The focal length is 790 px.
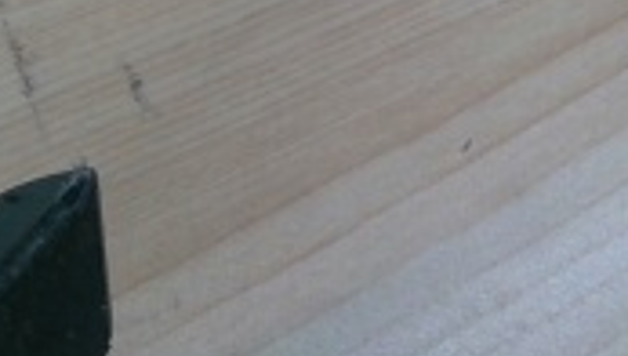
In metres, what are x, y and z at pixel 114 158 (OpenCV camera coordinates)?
(-0.041, -0.004, 0.162)

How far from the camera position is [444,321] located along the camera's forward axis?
0.461 feet

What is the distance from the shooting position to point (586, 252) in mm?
145

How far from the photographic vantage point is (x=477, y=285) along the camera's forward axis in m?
0.143

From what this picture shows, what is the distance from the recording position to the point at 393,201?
15.2 centimetres

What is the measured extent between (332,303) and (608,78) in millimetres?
75

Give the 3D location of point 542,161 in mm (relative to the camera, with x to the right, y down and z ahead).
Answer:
(45, -3, 154)

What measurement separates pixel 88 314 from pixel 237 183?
0.065m

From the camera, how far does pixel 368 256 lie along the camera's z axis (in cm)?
14.7

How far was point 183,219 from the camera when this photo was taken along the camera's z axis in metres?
0.154

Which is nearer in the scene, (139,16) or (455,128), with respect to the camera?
(455,128)

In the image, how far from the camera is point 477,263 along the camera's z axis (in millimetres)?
145

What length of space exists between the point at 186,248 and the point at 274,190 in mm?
20

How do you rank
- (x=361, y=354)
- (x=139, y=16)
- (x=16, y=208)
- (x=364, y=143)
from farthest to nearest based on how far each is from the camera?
(x=139, y=16), (x=364, y=143), (x=361, y=354), (x=16, y=208)

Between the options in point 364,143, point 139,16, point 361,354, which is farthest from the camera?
point 139,16

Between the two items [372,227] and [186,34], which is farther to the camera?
[186,34]

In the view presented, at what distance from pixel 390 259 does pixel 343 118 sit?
0.033 metres

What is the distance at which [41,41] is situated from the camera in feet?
0.584

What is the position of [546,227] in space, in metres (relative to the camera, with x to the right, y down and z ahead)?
(0.044, 0.009, 0.147)

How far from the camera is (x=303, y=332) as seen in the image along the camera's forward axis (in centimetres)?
14.2

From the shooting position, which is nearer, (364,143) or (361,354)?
(361,354)

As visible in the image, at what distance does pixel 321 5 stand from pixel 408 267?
65 millimetres
